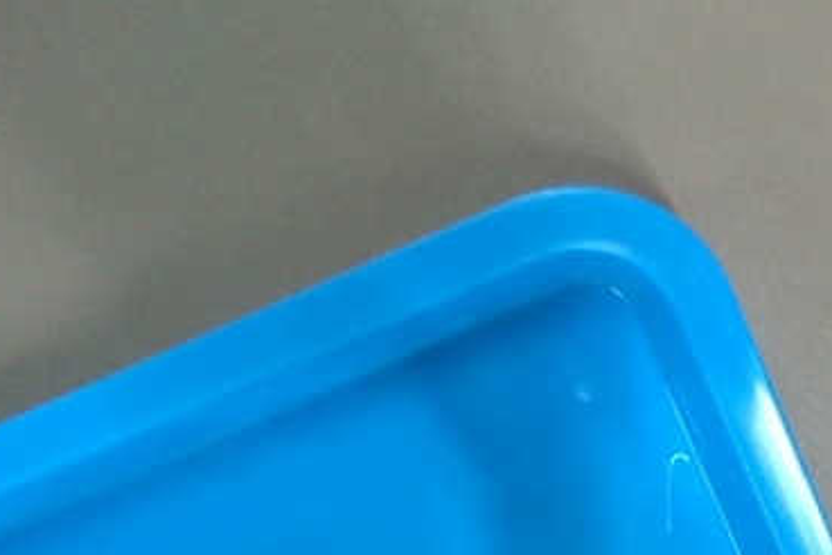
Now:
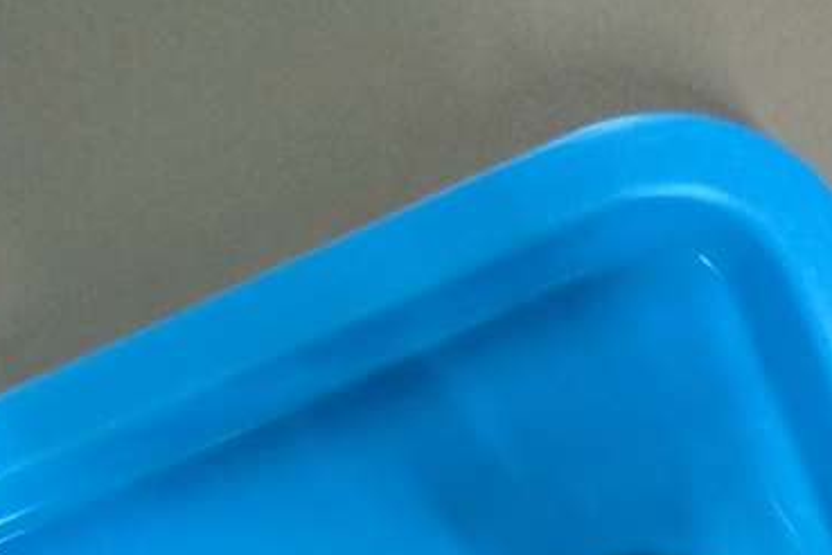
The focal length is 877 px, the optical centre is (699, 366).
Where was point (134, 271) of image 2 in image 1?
[157, 298]
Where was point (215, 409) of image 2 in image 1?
[230, 409]
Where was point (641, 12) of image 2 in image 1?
[568, 98]
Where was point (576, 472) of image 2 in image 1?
[516, 459]
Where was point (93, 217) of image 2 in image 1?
[124, 254]
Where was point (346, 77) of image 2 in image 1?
[332, 146]
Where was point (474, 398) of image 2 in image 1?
[435, 400]
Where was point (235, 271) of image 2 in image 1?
[241, 298]
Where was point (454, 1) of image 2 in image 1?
[420, 87]
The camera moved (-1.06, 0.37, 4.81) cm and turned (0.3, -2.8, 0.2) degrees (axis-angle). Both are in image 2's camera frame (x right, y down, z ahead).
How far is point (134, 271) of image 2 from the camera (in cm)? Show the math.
In image 1: (157, 298)
Lens distortion: small
With the camera's turn undone = (157, 298) rotated by (-0.3, 2.8, -0.2) degrees = (215, 306)
Disparity in x = 215 − 134 = 81 px
Pixels from centre = 215 − 699 = -484 px
Depth = (focal length × move right − pixels from centre × move ahead) / disparity = (877 × (-1.06) − (-484) × 4.81) / 81 = (-929.62 − (-2328.04)) / 81 = 1398.42 / 81 = 17.3 cm
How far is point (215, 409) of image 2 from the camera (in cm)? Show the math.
In image 1: (230, 409)
Lens distortion: small
With the camera's turn undone = (230, 409) rotated by (-0.3, 2.8, -0.2) degrees = (284, 414)
Disparity in x = 284 − 215 = 69 px
Pixels from centre = 284 − 699 = -415 px
Depth = (focal length × move right − pixels from centre × move ahead) / disparity = (877 × (-1.06) − (-415) × 4.81) / 69 = (-929.62 − (-1996.15)) / 69 = 1066.53 / 69 = 15.5 cm
